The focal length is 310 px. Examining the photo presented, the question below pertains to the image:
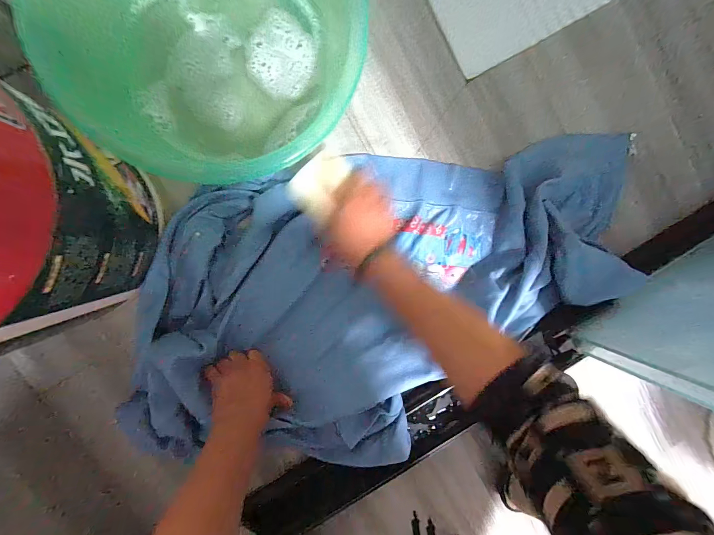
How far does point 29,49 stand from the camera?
29.5 centimetres

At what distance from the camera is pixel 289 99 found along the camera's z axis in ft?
1.382

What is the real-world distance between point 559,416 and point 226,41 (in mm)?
548

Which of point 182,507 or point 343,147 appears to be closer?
point 182,507

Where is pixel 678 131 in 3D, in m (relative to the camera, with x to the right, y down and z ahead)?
(0.474, -0.201, 0.464)

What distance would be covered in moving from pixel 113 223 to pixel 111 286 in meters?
0.073

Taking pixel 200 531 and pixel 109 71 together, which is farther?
pixel 109 71

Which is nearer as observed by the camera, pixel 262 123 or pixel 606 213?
pixel 262 123

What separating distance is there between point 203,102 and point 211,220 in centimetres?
15.4

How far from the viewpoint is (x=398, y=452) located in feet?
1.459

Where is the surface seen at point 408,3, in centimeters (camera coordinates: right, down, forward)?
(7.2, -37.2, 44.2)

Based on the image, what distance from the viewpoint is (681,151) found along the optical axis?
0.471 m

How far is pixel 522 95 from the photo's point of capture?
474mm

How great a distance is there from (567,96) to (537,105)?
45 millimetres

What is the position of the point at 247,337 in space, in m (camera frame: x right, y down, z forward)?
(-0.157, 0.100, 0.450)

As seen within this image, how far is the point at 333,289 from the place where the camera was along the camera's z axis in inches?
18.45

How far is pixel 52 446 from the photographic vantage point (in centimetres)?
42.6

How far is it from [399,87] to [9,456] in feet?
2.332

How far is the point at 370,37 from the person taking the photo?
0.444m

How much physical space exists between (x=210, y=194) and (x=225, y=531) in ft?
1.236

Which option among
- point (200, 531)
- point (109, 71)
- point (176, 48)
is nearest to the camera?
point (200, 531)

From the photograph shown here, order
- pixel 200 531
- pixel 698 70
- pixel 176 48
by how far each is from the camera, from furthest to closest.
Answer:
pixel 698 70 > pixel 176 48 > pixel 200 531

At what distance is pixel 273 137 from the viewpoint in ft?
1.413
